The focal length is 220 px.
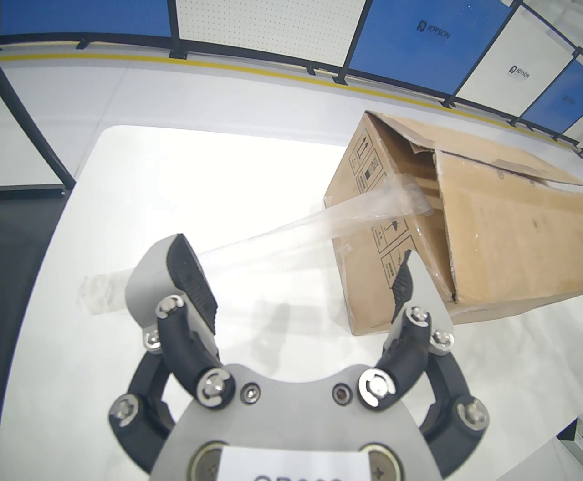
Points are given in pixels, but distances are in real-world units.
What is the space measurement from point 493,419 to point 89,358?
19.63 inches

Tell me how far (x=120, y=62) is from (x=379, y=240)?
2.337m

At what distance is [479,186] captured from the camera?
177 millimetres

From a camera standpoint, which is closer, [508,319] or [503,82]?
[508,319]

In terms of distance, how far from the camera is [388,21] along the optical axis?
173.0 centimetres

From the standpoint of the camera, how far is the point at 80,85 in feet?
4.242

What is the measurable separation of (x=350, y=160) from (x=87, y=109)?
5.734 feet

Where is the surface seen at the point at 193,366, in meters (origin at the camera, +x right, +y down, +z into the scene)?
(-0.031, 0.038, 0.063)

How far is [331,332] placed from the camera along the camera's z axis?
28.0cm

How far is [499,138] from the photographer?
7.874 ft

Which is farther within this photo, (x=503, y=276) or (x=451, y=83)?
(x=451, y=83)

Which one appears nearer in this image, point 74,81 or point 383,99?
point 74,81

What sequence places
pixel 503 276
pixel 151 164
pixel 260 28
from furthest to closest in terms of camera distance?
1. pixel 260 28
2. pixel 151 164
3. pixel 503 276

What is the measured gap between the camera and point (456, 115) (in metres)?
2.376

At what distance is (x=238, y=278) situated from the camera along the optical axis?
28.9 cm

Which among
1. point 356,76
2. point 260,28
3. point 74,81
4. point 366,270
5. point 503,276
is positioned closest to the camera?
point 503,276

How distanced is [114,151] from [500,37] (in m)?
3.373

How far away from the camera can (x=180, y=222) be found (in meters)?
0.311

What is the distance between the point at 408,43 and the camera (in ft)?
6.215

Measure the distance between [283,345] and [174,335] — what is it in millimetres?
217

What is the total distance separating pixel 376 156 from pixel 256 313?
23.3 cm

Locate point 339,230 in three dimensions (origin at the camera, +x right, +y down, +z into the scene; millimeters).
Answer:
(40, -9, 202)

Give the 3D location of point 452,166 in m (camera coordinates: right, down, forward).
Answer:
(0.126, -0.060, 0.171)
